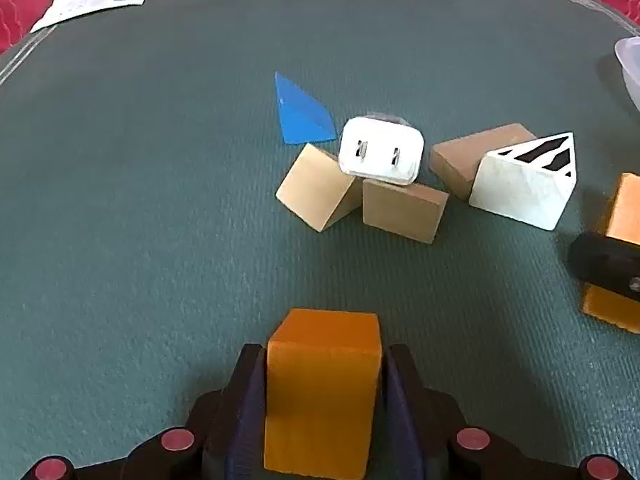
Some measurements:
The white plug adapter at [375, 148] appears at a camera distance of one hundred fifty-six millimetres.
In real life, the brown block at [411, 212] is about thirty-one millimetres long.
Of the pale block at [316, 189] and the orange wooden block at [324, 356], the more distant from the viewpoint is the pale block.
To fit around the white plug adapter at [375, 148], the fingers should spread thirty-one millimetres.
